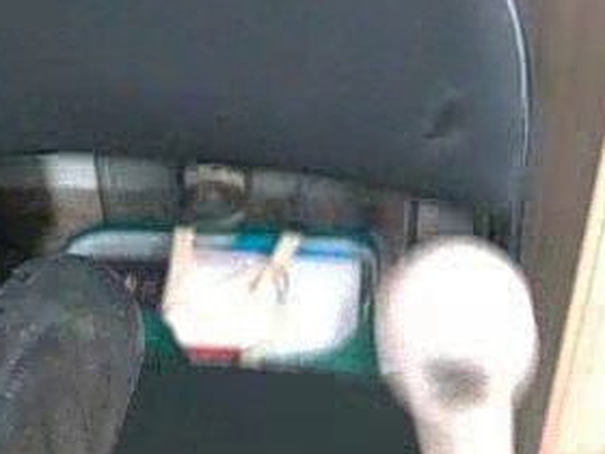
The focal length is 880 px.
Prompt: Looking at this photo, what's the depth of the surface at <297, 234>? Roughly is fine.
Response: 105 centimetres, roughly.

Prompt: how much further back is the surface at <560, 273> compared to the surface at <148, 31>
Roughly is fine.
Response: Depth difference is 35 centimetres.

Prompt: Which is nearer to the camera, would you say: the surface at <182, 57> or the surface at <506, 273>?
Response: The surface at <506, 273> is closer.

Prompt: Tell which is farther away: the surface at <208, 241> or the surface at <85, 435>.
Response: My answer is the surface at <208, 241>.

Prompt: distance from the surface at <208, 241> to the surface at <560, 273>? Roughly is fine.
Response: They're about 41 centimetres apart.

